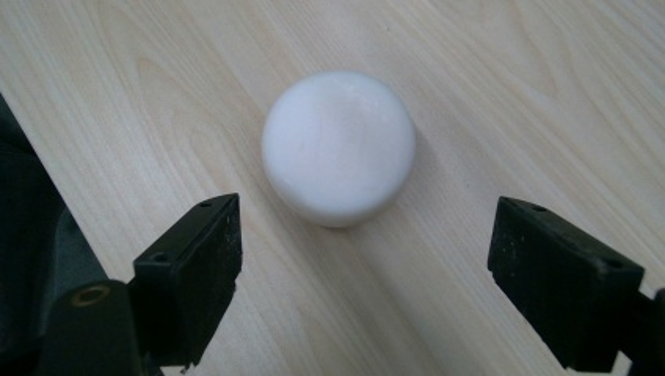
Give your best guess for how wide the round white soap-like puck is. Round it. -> 6 centimetres
